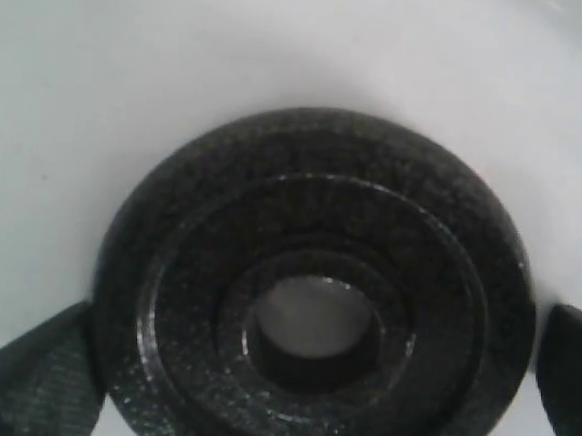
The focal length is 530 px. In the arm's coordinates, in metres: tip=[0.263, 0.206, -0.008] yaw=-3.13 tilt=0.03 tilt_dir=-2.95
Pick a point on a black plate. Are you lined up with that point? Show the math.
Black plate: at (313, 158)
Where the gripper would land: (329, 340)
Error right in the picture ≈ -0.004 m
Error up in the picture ≈ 0.046 m
Picture right, in the arm's axes = (cos(yaw), sin(yaw)) = (cos(-3.13), sin(-3.13)) = (-1.000, -0.012)
Picture up, in the arm's axes = (-sin(yaw), cos(yaw)) = (0.012, -1.000)
Move = error right × picture right + error up × picture up = -0.004 × (-1.000, -0.012) + 0.046 × (0.012, -1.000) = (0.005, -0.046) m
Goal = tip + move = (0.263, 0.206) + (0.005, -0.046) = (0.268, 0.160) m
Distance to move = √(0.005² + (-0.046)²) = 0.046 m
Lined up (within 0.02 m)? 0.046 ≥ 0.02, so no
